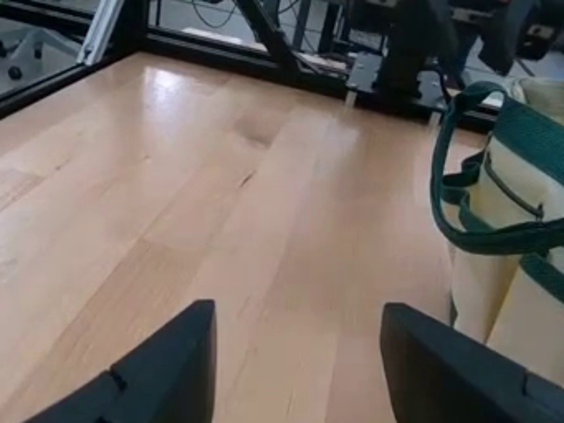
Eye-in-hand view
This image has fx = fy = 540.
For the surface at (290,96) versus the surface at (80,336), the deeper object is the surface at (290,96).
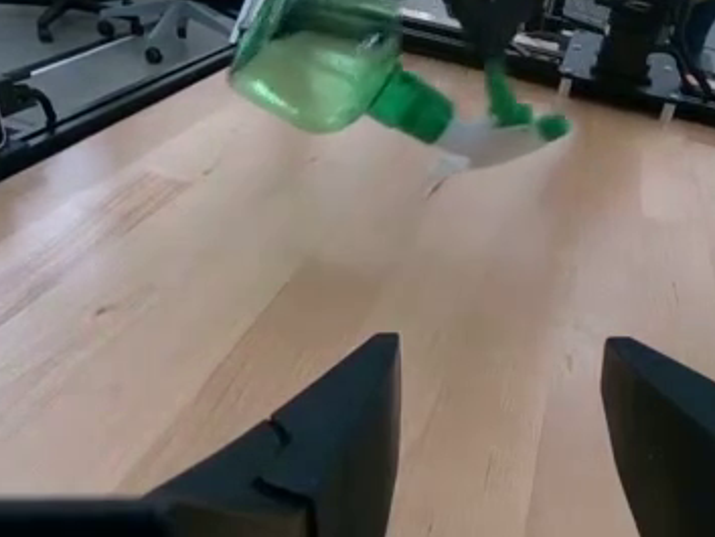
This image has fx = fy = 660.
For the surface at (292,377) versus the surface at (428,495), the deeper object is the surface at (292,377).
